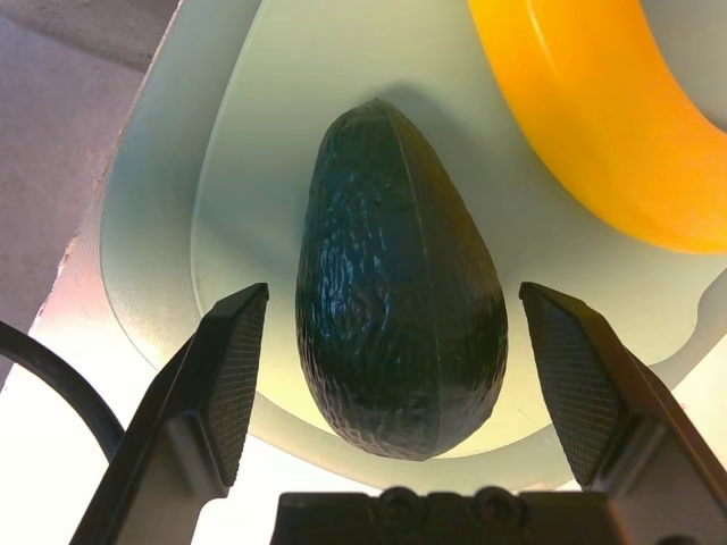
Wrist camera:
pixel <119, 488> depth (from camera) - 0.07 m
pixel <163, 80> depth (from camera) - 0.14 m
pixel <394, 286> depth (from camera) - 0.11 m
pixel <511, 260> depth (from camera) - 0.16 m
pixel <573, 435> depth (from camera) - 0.10 m
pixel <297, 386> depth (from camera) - 0.18 m
